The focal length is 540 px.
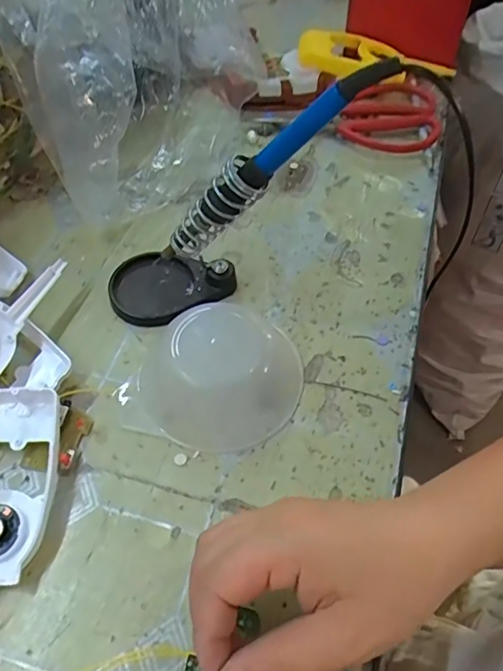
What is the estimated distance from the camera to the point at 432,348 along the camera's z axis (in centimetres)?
101.8

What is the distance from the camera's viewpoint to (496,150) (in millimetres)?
761

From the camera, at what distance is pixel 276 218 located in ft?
1.502

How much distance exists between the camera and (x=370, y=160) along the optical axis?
50.2 centimetres

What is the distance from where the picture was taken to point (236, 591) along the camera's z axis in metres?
0.211

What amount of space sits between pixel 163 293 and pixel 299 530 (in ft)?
0.790

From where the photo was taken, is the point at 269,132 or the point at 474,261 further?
the point at 474,261

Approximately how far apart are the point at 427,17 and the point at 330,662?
0.595m

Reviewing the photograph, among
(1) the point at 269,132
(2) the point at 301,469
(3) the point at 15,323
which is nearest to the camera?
(2) the point at 301,469

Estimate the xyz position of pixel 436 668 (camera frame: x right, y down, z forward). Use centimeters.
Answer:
(11.2, 20.1, 32.5)

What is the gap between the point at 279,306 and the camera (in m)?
0.402

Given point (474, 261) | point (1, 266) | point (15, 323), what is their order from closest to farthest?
point (15, 323), point (1, 266), point (474, 261)

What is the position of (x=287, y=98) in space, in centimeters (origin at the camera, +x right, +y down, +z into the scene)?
(3.7, -24.5, 55.6)

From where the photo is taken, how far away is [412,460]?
1.029 metres

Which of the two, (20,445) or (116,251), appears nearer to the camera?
(20,445)

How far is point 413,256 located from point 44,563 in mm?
337

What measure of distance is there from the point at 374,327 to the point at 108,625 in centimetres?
25.1

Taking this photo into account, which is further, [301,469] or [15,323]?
[15,323]

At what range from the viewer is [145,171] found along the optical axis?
0.492 m

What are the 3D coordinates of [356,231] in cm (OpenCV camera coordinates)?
(8.7, -8.6, 44.5)

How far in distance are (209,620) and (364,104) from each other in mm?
485

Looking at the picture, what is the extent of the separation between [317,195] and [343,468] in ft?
0.834

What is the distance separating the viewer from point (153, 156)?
49.3 cm
